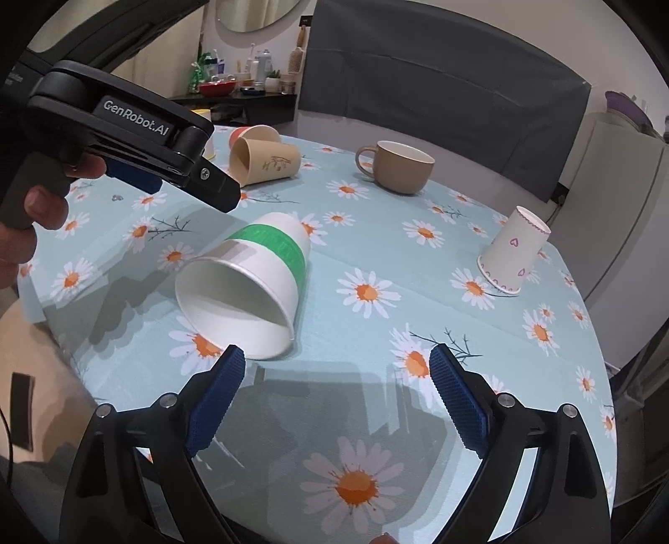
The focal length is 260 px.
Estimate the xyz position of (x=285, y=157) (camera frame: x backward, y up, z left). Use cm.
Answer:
(-31.9, 16.3, 6.5)

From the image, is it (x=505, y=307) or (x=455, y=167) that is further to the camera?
(x=455, y=167)

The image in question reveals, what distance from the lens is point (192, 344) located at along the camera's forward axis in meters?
0.15

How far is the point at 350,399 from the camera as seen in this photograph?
0.492 ft

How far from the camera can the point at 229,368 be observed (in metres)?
0.10

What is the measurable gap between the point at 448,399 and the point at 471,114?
101.6cm

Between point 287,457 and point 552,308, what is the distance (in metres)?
0.37

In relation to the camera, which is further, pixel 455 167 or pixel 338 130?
pixel 338 130

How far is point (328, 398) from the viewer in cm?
14.8

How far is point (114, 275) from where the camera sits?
0.572ft

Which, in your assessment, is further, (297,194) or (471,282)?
(297,194)

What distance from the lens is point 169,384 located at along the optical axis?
0.13m

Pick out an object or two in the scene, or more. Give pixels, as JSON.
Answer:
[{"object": "cup", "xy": [251, 276]}]

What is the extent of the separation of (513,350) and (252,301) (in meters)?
0.24

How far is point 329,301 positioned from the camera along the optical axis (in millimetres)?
206

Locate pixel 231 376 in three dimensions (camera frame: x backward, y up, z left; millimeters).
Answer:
(-96, -41, 43)

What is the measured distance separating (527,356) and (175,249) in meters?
0.36

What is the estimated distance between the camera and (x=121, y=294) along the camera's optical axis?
0.537 ft
